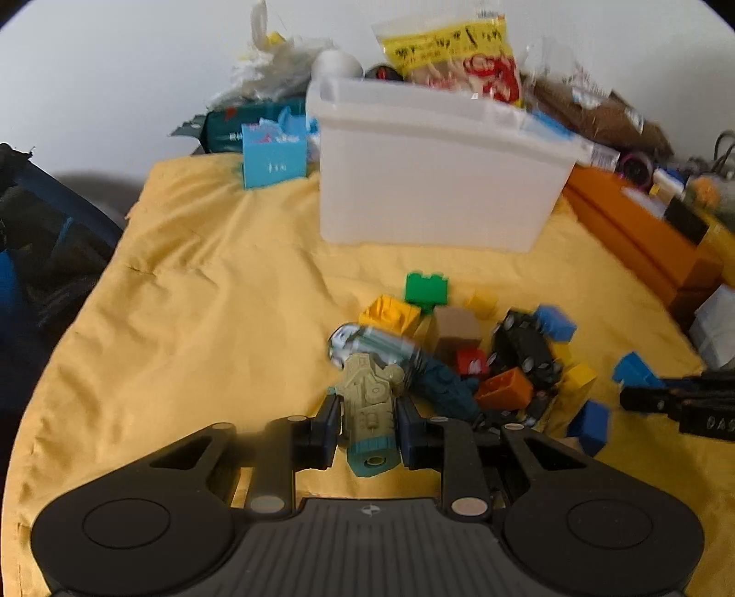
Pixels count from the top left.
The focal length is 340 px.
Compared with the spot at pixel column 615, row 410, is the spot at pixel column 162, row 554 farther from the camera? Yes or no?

no

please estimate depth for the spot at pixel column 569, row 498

roughly 0.056 meters

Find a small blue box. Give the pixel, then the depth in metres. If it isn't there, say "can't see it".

column 274, row 155, 0.365 meters

